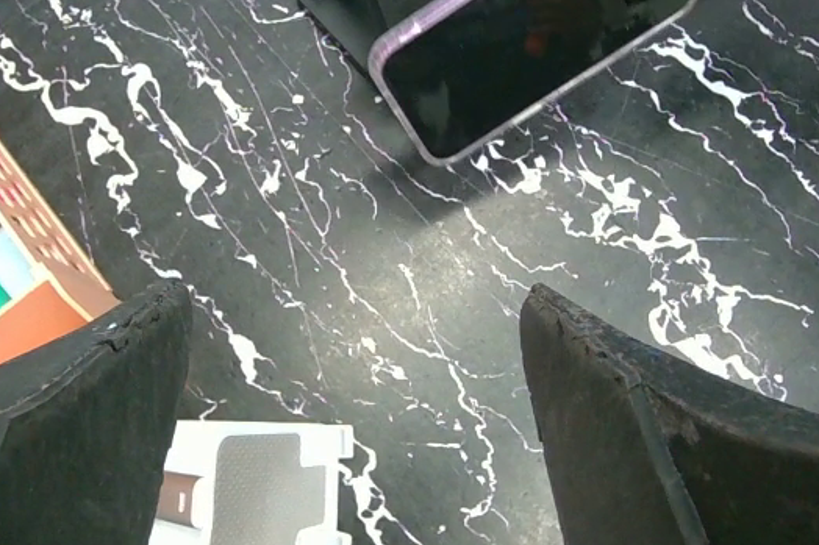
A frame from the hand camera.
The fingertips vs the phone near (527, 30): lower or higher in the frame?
Lower.

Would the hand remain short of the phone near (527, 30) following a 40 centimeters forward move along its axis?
Nope.

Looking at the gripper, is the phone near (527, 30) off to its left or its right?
Right.

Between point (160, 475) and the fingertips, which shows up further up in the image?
The fingertips.

